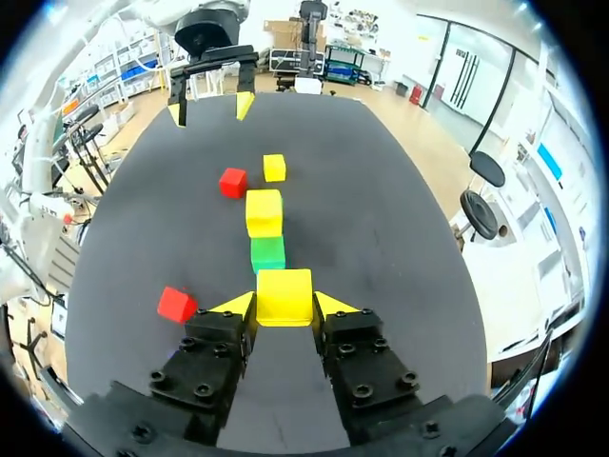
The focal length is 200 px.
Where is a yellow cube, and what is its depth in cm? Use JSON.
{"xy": [284, 292], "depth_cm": 10.0}
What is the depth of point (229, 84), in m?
2.630
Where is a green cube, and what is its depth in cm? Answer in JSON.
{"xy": [267, 249], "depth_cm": 18.0}
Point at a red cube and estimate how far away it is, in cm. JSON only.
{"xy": [233, 181], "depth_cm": 26.9}
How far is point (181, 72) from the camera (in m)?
0.201
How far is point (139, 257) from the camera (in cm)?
21.6
